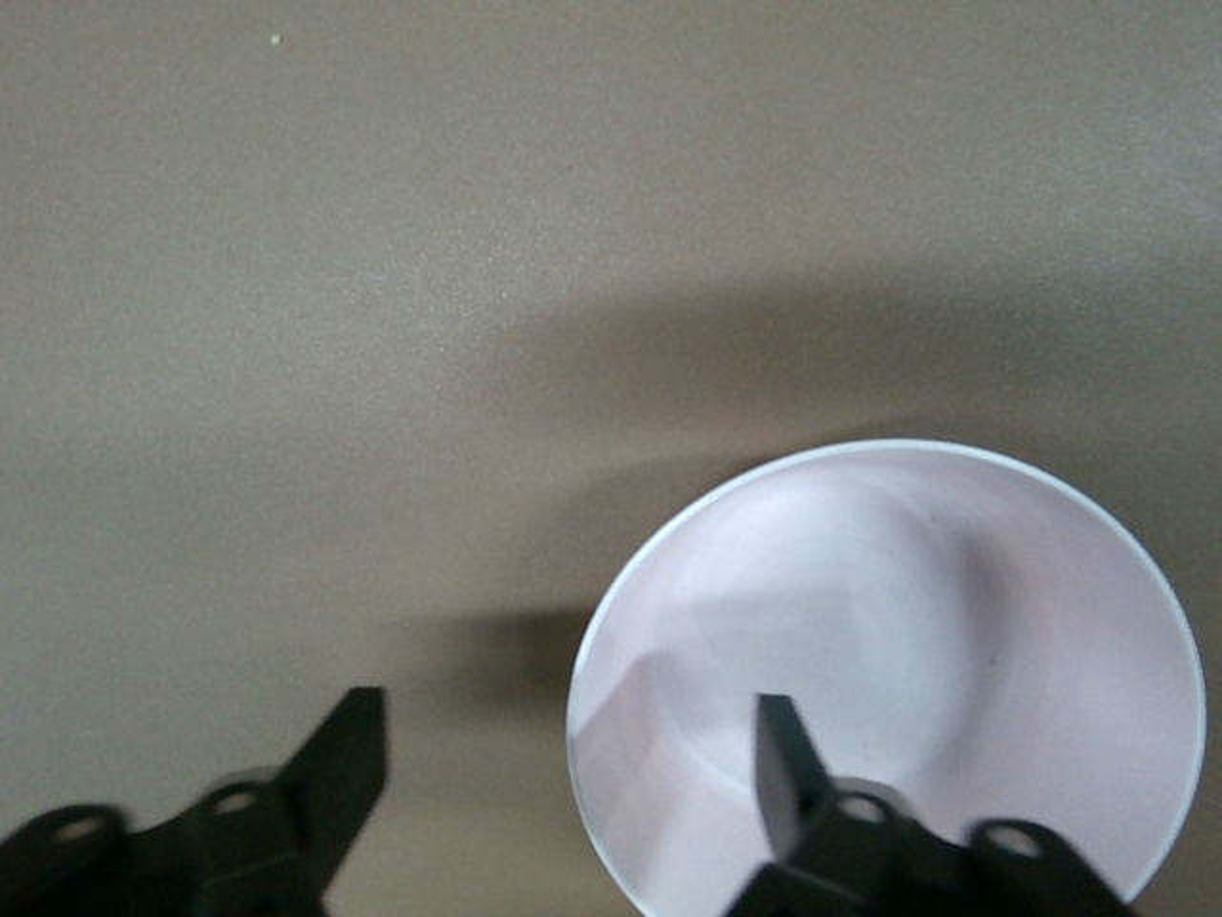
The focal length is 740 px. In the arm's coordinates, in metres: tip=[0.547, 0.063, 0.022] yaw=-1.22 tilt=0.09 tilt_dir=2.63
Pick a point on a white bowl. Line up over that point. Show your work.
White bowl: at (982, 650)
Spot straight below the gripper: (570, 746)
Gap right in the picture ≈ 0.099 m
Gap up in the picture ≈ 0.012 m
Picture right, in the arm's axes = (cos(yaw), sin(yaw)) = (cos(-1.22), sin(-1.22)) = (0.344, -0.939)
Picture up, in the arm's axes = (-sin(yaw), cos(yaw)) = (0.939, 0.344)
Move = gap right * picture right + gap up * picture up = 0.099 * (0.344, -0.939) + 0.012 * (0.939, 0.344) = (0.045, -0.089) m
Target = tip + move = (0.547, 0.063) + (0.045, -0.089) = (0.592, -0.026) m
Length of the move = sqrt(0.045^2 + (-0.089)^2) = 0.100 m
Lined up before the move (within 0.02 m)? 0.100 >= 0.02, so no
